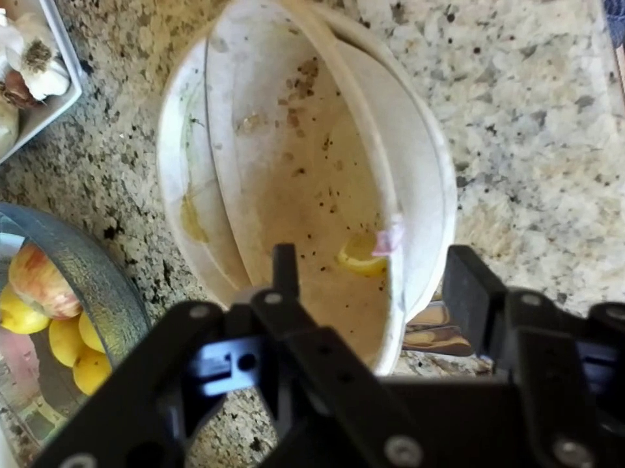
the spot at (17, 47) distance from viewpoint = 388 millimeters
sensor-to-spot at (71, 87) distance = 411 millimeters
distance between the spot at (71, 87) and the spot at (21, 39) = 52 millimeters
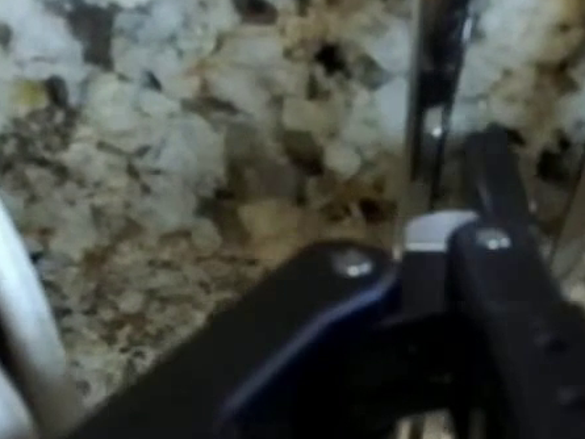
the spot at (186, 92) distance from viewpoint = 166 millimeters
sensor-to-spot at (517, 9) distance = 151 millimeters
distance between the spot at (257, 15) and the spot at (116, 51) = 25 millimeters
